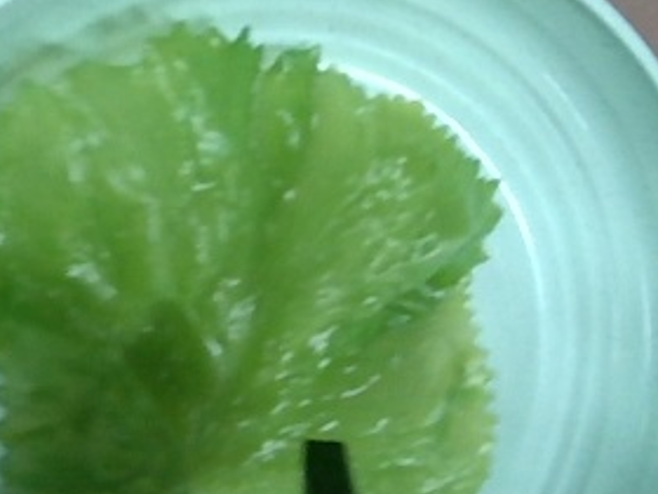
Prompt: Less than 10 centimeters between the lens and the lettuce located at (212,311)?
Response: no

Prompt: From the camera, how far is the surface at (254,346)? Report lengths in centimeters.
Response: around 14.9 centimeters

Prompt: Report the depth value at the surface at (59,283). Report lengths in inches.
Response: around 5.6 inches

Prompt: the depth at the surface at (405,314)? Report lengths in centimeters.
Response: around 16.0 centimeters

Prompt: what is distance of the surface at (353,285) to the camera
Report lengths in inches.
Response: around 6.0 inches

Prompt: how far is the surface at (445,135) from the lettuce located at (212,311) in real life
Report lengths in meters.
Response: around 0.056 meters

